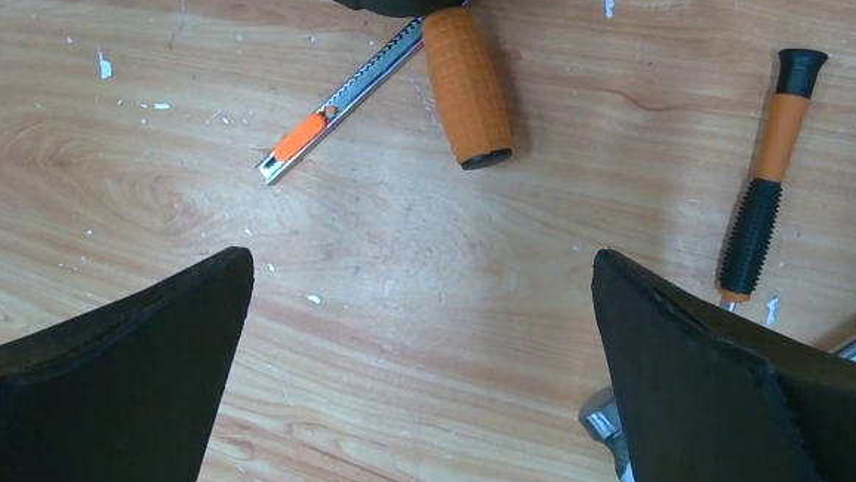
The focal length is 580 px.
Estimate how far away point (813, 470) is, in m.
0.06
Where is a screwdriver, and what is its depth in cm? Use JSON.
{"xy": [753, 229], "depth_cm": 20.9}
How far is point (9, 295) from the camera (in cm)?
31.3
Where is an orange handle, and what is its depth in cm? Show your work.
Pixel: (467, 88)
Edges: (436, 96), (498, 78)
Size in the image = sqrt((498 - 436)^2 + (96 - 78)^2) = 65 px
Actual size ≈ 2.6 cm
Distance = focal length * actual size / size in the image = 580 * 2.6 / 65 = 23.2 cm
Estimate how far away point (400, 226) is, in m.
0.26
